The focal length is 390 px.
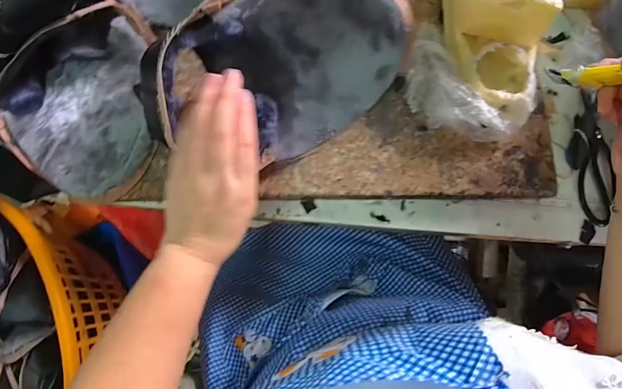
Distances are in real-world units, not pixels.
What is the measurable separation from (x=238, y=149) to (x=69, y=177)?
0.898 ft

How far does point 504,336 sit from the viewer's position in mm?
234

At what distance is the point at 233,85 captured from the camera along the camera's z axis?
10.87 inches

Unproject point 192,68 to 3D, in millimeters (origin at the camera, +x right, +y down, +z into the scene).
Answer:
(-146, -156, 446)

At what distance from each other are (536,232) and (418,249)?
180 millimetres

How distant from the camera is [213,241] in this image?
0.305 meters

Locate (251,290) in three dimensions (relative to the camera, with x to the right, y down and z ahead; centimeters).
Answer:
(-8.8, 14.2, 56.0)

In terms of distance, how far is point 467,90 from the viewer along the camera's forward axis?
370 millimetres

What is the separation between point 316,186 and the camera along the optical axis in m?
0.404

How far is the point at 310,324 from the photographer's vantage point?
44.7 centimetres

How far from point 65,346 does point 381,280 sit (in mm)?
437

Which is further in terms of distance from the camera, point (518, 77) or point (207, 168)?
point (518, 77)

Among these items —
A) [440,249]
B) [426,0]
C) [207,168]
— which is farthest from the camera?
[440,249]

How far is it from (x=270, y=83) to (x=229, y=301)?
0.330 metres

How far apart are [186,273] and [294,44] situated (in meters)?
0.237

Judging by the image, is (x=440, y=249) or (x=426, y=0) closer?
(x=426, y=0)

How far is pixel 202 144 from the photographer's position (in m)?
0.272

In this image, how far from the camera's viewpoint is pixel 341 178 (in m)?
0.402

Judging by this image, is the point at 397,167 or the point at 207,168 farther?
the point at 397,167

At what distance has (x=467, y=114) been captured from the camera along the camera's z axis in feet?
1.206

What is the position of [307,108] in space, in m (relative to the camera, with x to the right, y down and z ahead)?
(-0.004, -0.089, 0.395)

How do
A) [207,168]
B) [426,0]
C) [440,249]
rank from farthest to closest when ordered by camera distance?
[440,249] > [426,0] > [207,168]

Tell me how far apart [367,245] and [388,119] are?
220 millimetres
